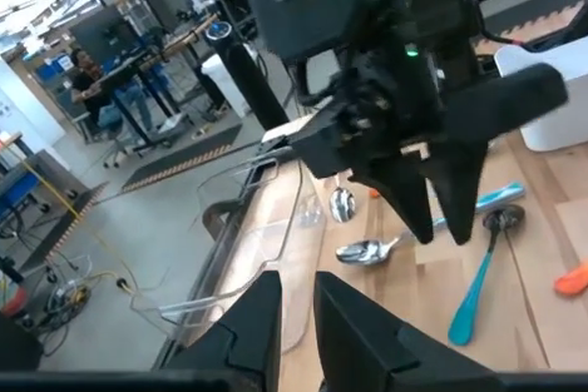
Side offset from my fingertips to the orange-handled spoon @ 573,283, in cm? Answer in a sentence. The lateral move that lines the hand up with the orange-handled spoon @ 573,283 is 23.5 centimetres right.
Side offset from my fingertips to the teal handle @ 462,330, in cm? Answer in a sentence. The lateral move that lines the hand up with the teal handle @ 462,330 is 15.6 centimetres right.
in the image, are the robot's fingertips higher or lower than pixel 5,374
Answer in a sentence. In the image, the robot's fingertips appear higher than pixel 5,374.
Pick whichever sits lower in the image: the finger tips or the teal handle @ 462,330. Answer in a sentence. The teal handle @ 462,330 is lower in the image.
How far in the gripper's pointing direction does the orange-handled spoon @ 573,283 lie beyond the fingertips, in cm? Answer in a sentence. The approach-axis offset between the TCP and the orange-handled spoon @ 573,283 is 18.3 centimetres.
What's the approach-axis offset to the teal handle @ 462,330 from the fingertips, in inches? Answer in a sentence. Ignoring sideways offset, the teal handle @ 462,330 is ahead of the fingertips along the gripper's pointing direction by 7.3 inches.
